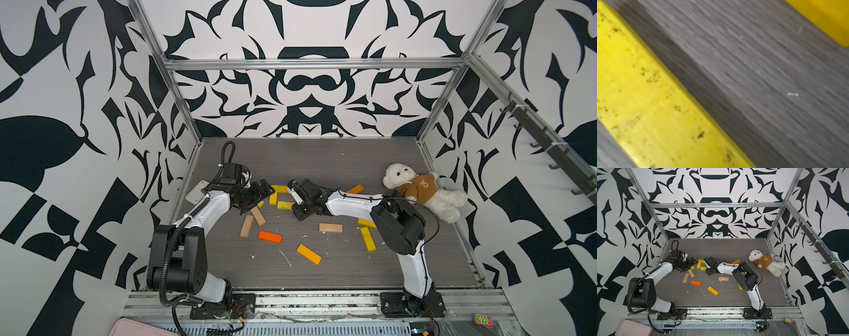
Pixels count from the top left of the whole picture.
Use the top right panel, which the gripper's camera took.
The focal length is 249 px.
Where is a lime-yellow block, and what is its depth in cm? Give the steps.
Pixel: (655, 120)
Edges: (625, 151), (689, 94)
Span in the image = sqrt((689 - 625)**2 + (151 - 94)**2) = 86 px
Actual span ~ 2.9 cm
Depth = focal length * actual span / span in the image = 249 * 2.9 / 86 = 8.4 cm
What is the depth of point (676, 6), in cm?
10.6
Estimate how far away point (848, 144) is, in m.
0.095
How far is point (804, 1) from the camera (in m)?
0.090
